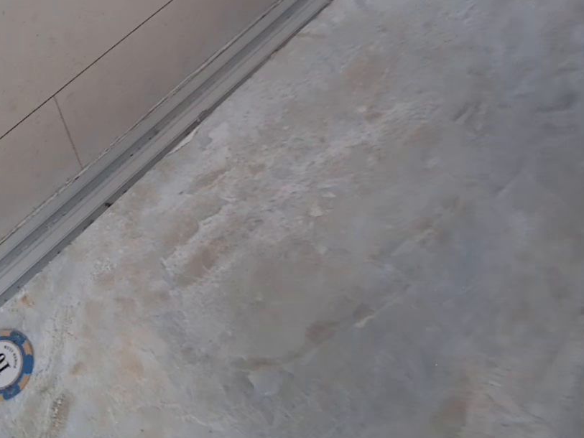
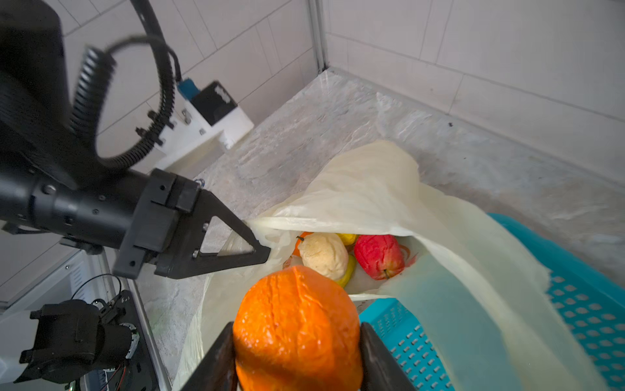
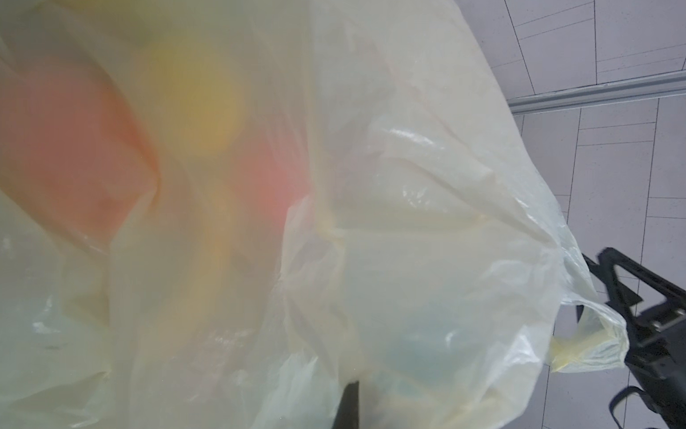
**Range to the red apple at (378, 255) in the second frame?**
About 32.8 centimetres.

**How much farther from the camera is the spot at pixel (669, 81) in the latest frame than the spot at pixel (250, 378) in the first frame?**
30.6 centimetres.

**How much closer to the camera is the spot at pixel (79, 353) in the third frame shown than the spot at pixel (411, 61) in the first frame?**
23.4 centimetres.

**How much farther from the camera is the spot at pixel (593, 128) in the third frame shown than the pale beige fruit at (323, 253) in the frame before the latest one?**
37.9 centimetres.

